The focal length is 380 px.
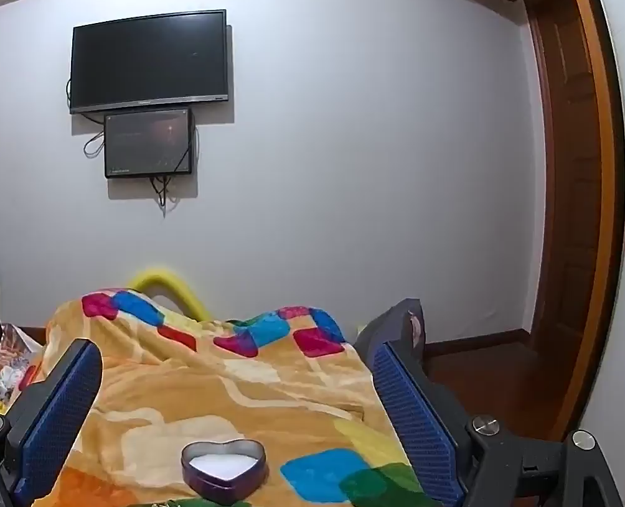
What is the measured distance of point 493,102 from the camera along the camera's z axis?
1847mm

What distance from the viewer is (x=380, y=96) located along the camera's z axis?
1715mm

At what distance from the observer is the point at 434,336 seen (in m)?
2.016

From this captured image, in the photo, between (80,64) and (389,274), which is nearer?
(80,64)

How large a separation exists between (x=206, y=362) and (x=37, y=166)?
1.399m

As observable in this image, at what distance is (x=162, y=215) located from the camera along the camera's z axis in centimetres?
161.3

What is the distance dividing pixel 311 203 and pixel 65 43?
4.716 ft

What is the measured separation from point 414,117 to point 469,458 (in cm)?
188.5

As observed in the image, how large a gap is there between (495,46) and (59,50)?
2324 mm

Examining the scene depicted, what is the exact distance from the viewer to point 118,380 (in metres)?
0.642

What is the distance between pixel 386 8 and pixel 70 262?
2021 millimetres

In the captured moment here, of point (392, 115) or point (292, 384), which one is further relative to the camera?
point (392, 115)

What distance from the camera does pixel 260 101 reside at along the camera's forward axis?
5.286 feet

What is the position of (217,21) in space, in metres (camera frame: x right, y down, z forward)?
(-0.372, -1.026, 1.436)

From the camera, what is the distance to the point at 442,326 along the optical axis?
201.5 cm

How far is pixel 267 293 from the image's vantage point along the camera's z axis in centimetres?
177.2

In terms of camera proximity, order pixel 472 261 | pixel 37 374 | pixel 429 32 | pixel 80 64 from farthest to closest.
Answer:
pixel 472 261 > pixel 429 32 > pixel 80 64 > pixel 37 374

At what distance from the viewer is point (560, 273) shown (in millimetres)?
1831

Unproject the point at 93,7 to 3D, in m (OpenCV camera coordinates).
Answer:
(-0.991, -1.211, 1.355)

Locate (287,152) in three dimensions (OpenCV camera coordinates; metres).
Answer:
(-0.102, -0.448, 1.676)

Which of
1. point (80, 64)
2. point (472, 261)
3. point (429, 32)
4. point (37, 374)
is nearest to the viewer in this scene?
point (37, 374)

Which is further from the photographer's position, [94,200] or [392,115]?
[392,115]

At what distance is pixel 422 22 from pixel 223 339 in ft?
5.879
